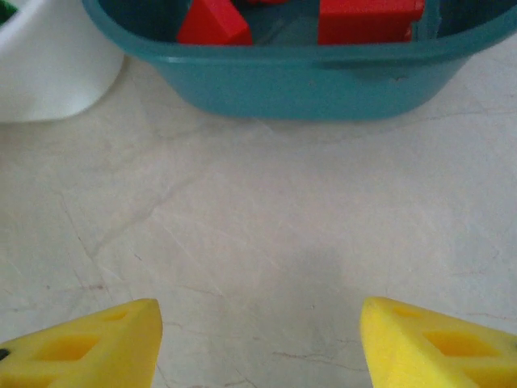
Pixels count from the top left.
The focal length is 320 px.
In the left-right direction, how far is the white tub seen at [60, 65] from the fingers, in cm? 8.8 cm to the left
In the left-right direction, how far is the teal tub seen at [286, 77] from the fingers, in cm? 0.9 cm to the right
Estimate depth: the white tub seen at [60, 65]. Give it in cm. approximately 13.9 cm
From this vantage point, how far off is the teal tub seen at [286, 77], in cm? approximately 10.6 cm
